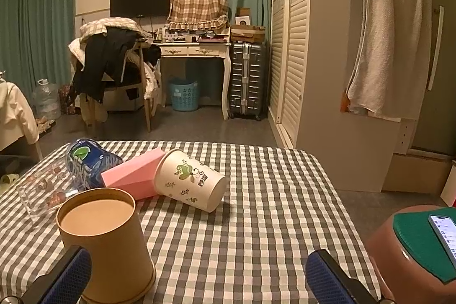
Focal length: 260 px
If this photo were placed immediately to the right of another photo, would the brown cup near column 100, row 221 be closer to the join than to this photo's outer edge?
yes

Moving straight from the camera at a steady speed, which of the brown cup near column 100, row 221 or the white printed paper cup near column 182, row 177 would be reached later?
the white printed paper cup

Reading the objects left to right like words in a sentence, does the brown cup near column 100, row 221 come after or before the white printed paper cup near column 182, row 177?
before

